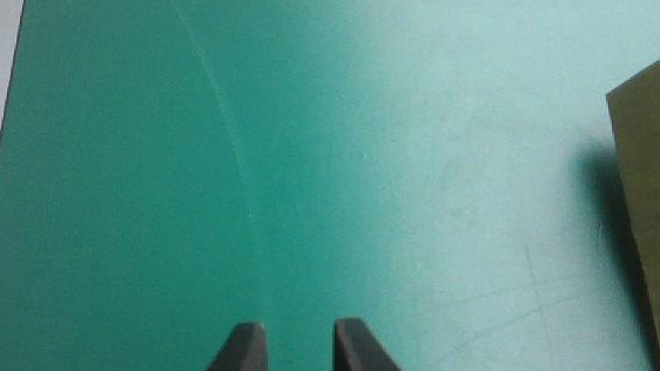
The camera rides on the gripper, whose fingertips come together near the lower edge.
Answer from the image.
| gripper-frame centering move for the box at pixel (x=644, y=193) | Right: 0.177 m and down: 0.025 m. |
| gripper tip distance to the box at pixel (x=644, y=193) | 0.252 m. |
